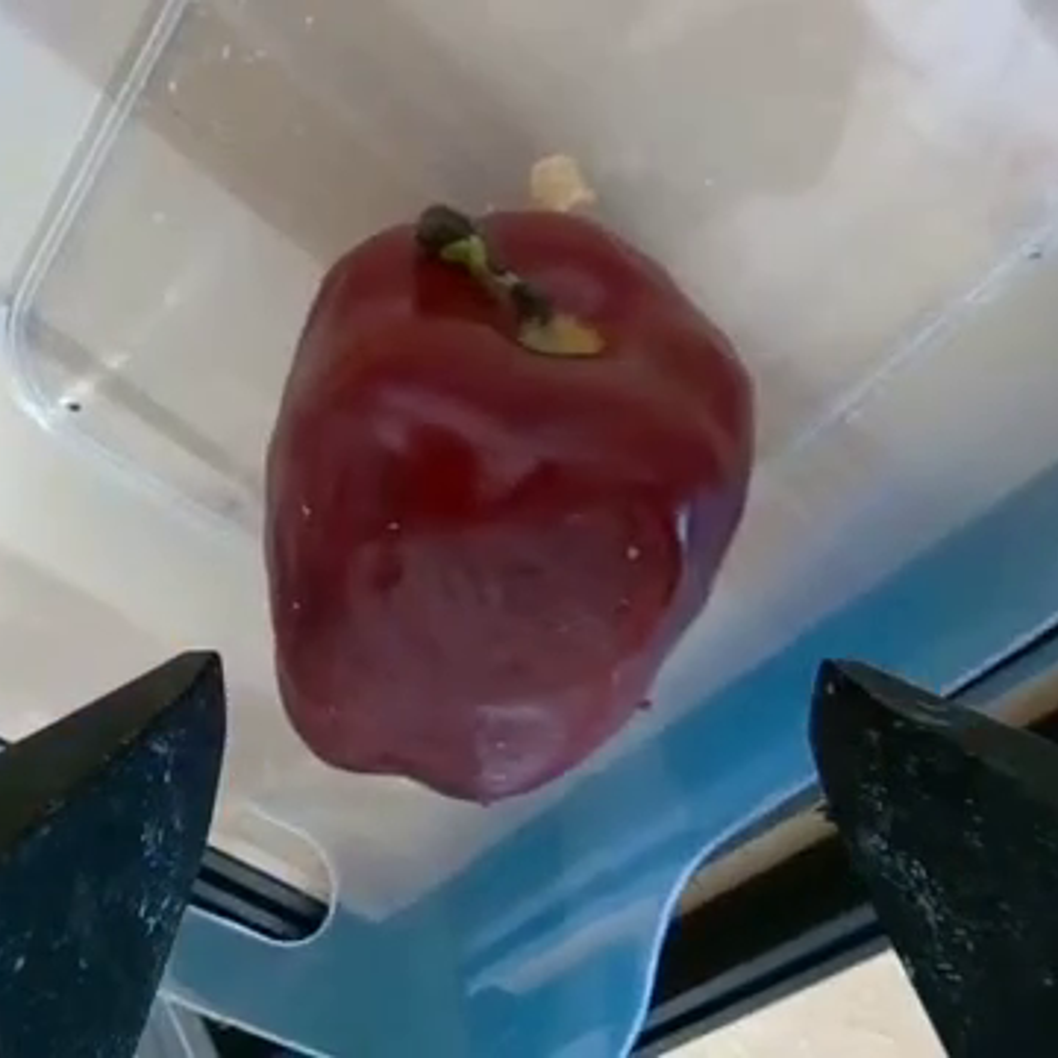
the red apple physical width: 6 cm
